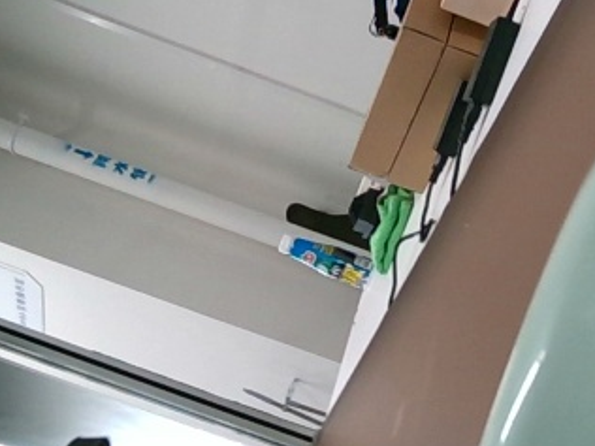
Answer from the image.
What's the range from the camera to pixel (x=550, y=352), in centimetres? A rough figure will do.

roughly 12cm

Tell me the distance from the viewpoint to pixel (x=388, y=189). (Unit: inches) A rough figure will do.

roughly 56in

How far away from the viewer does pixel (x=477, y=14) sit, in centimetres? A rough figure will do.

roughly 103cm

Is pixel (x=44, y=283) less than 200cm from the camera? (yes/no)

no

